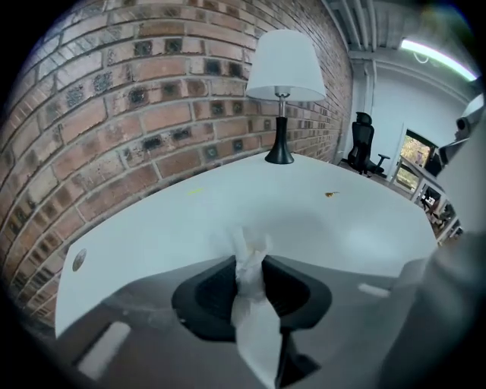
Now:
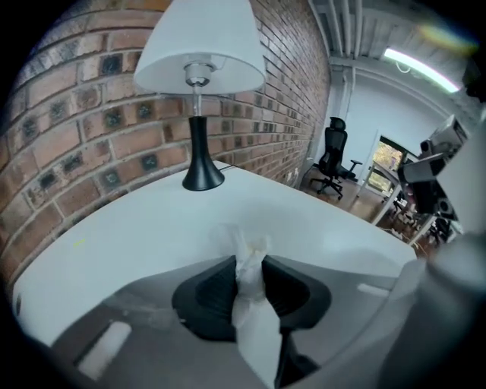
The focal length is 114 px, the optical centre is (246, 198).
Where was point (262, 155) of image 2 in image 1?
[303, 147]
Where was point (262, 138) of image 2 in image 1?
[303, 133]
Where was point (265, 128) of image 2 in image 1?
[305, 125]
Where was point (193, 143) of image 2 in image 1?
[277, 133]
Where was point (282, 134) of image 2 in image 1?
[317, 130]
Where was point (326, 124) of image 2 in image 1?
[353, 119]
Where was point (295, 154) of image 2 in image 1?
[326, 148]
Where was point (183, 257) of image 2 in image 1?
[297, 188]
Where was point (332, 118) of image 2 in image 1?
[358, 113]
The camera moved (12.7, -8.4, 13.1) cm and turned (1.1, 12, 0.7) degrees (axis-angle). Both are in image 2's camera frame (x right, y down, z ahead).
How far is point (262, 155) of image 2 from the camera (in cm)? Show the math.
Same point in image 1: (303, 147)
Lens distortion: too large to triangulate
Estimated depth ~ 60.5 cm
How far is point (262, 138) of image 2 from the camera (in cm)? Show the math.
Same point in image 1: (303, 133)
Lens distortion: too large to triangulate
Estimated depth ~ 54.1 cm
